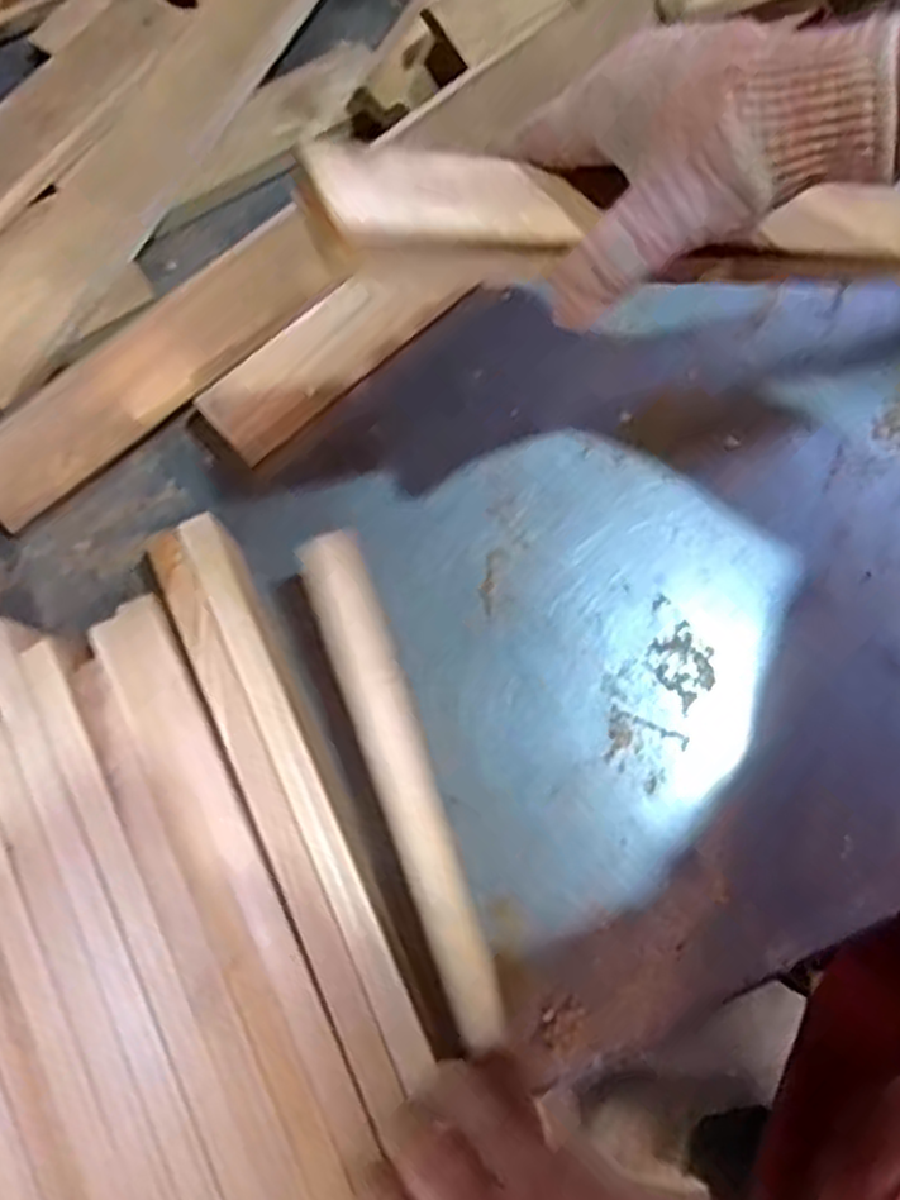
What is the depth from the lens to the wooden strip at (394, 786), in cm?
48.6
